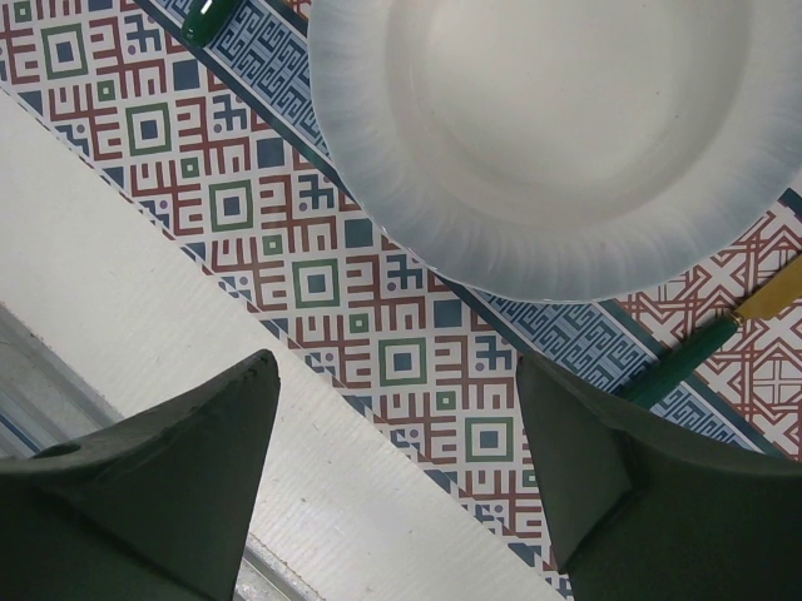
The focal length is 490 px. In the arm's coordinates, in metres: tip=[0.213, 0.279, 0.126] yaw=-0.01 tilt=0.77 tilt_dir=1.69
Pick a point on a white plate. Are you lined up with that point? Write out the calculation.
White plate: at (555, 149)
Spot straight below the gripper: (426, 313)
Offset right in the picture ≈ 0.061 m
Offset up in the picture ≈ 0.081 m
Picture right, in the arm's axes = (cos(yaw), sin(yaw)) = (cos(-0.01), sin(-0.01)) = (1.000, -0.010)
Picture up, in the arm's axes = (-sin(yaw), cos(yaw)) = (0.010, 1.000)
Move = offset right × picture right + offset up × picture up = 0.061 × (1.000, -0.010) + 0.081 × (0.010, 1.000) = (0.062, 0.080) m
New position = tip + move = (0.213, 0.279) + (0.062, 0.080) = (0.275, 0.359) m
Length of the move = √(0.062² + 0.080²) = 0.101 m
Lined up (within 0.02 m)? 0.101 ≥ 0.02, so no
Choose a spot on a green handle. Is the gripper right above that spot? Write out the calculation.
Green handle: at (653, 387)
Spot straight below the gripper: (426, 313)
Offset right in the picture ≈ 0.112 m
Offset up in the picture ≈ -0.034 m
Picture right, in the arm's axes = (cos(yaw), sin(yaw)) = (cos(-0.01), sin(-0.01)) = (1.000, -0.010)
Picture up, in the arm's axes = (-sin(yaw), cos(yaw)) = (0.010, 1.000)
Move = offset right × picture right + offset up × picture up = 0.112 × (1.000, -0.010) + (-0.034) × (0.010, 1.000) = (0.112, -0.035) m
New position = tip + move = (0.213, 0.279) + (0.112, -0.035) = (0.325, 0.244) m
Length of the move = √(0.112² + (-0.035)²) = 0.117 m
Lined up (within 0.02 m)? 0.117 ≥ 0.02, so no
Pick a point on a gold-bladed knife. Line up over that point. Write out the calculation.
Gold-bladed knife: at (767, 303)
Spot straight below the gripper: (426, 313)
Offset right in the picture ≈ 0.162 m
Offset up in the picture ≈ 0.009 m
Picture right, in the arm's axes = (cos(yaw), sin(yaw)) = (cos(-0.01), sin(-0.01)) = (1.000, -0.010)
Picture up, in the arm's axes = (-sin(yaw), cos(yaw)) = (0.010, 1.000)
Move = offset right × picture right + offset up × picture up = 0.162 × (1.000, -0.010) + 0.009 × (0.010, 1.000) = (0.162, 0.007) m
New position = tip + move = (0.213, 0.279) + (0.162, 0.007) = (0.375, 0.286) m
Length of the move = √(0.162² + 0.007²) = 0.162 m
Lined up already (within 0.02 m)? 0.162 ≥ 0.02, so no
